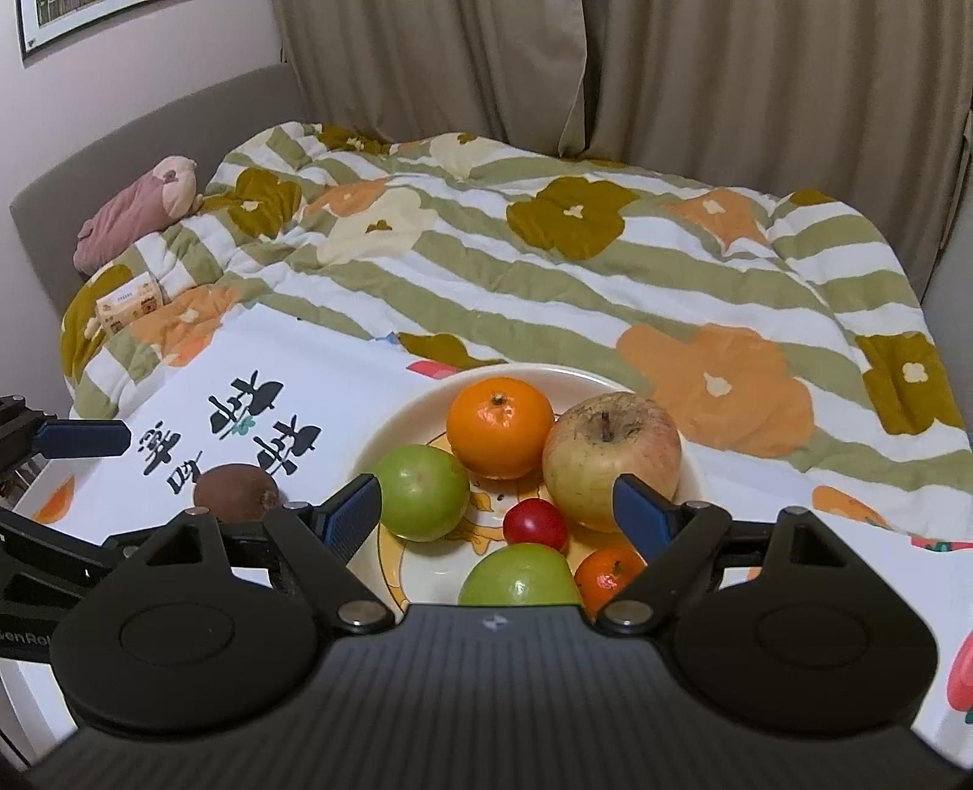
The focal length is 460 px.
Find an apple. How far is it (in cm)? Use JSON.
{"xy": [613, 434], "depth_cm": 20.6}
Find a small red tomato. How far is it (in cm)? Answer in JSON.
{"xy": [535, 519], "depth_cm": 21.6}
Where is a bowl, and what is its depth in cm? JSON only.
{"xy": [403, 572], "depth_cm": 22.4}
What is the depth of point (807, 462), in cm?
44.0
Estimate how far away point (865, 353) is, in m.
0.542
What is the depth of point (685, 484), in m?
0.225
